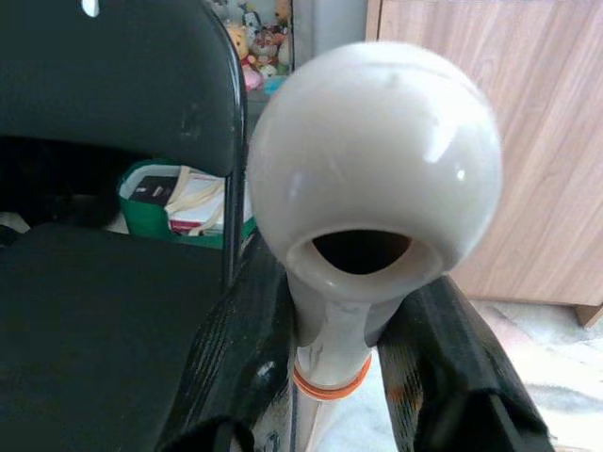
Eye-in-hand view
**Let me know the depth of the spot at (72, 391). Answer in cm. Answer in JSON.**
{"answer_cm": 40.2}

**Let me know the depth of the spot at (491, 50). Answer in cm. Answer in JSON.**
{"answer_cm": 48.9}

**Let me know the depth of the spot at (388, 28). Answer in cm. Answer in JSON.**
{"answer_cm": 48.2}

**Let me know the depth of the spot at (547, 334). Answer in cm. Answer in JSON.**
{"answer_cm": 87.3}

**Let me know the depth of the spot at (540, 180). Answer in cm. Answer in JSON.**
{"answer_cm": 62.3}

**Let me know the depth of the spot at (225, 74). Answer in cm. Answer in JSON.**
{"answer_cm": 35.0}

